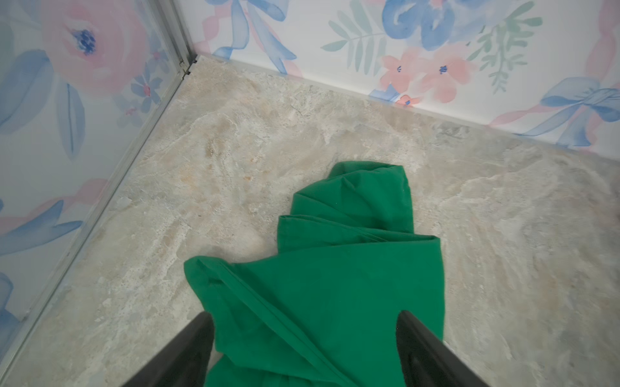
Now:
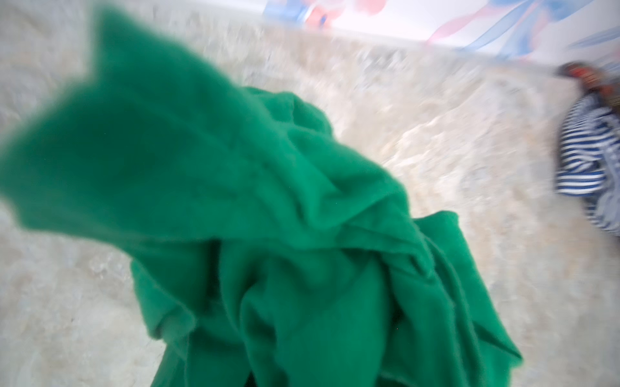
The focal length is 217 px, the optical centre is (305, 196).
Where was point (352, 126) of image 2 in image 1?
[425, 167]
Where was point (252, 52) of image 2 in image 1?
[361, 113]
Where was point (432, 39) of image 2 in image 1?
[492, 124]
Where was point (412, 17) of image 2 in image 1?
[475, 107]
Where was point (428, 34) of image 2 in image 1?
[489, 121]
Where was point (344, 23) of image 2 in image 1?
[423, 106]
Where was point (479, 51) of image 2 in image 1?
[537, 138]
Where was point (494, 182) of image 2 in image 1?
[558, 238]
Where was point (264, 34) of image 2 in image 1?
[370, 105]
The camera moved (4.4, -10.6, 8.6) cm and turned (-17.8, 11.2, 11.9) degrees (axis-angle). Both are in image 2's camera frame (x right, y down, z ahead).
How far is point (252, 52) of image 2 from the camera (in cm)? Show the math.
Match in image 1: (361, 113)
Lens distortion: small, but non-square pixels can throw off triangulation
Estimated depth ≈ 23.7 cm
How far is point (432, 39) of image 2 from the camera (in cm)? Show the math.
Match in image 1: (492, 124)
Lens distortion: small, but non-square pixels can throw off triangulation
Estimated depth ≈ 31.3 cm
